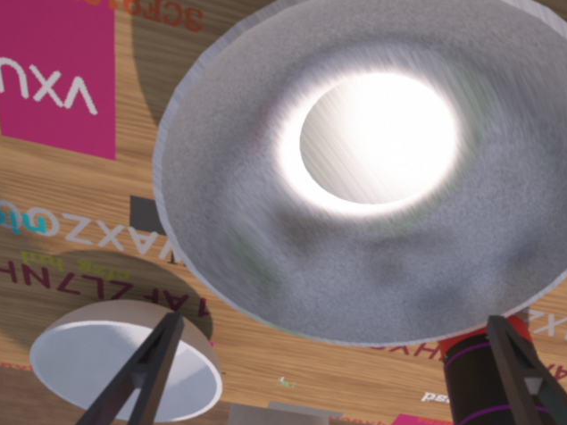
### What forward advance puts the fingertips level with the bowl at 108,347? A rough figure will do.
Still 0.12 meters.

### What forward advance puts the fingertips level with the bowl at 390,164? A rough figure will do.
Still 0.11 meters.

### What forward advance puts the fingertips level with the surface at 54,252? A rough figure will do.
Still 0.12 meters.

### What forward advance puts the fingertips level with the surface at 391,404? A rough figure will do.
Still 0.14 meters.

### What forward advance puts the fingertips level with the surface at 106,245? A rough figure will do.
Still 0.12 meters.

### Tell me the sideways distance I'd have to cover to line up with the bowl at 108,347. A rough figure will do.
Maybe 0.14 meters to the left.

